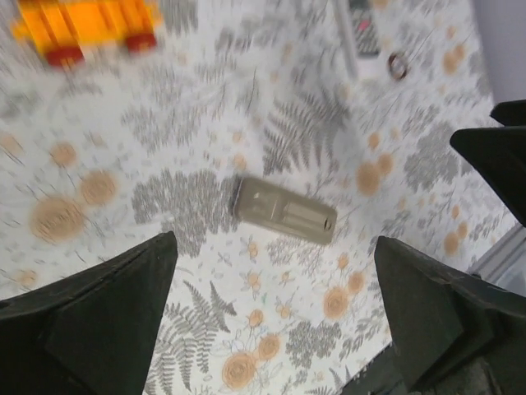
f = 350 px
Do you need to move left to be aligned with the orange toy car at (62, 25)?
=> Yes
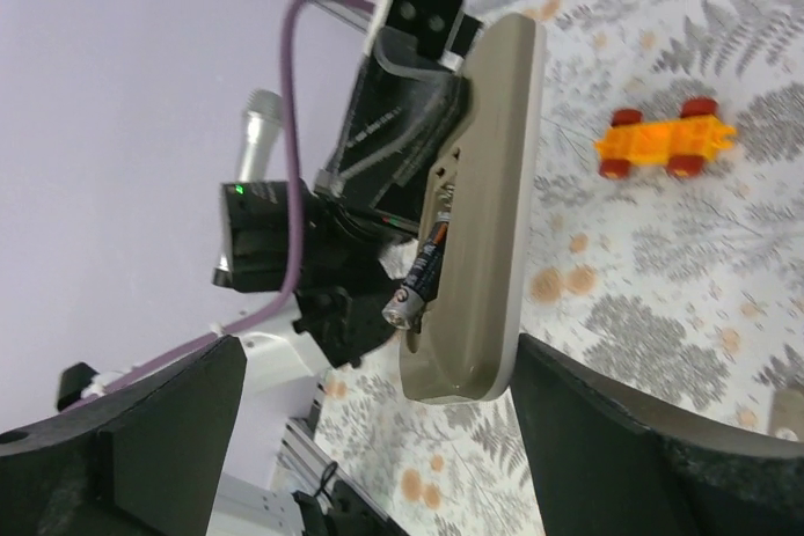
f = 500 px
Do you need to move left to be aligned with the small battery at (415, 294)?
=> No
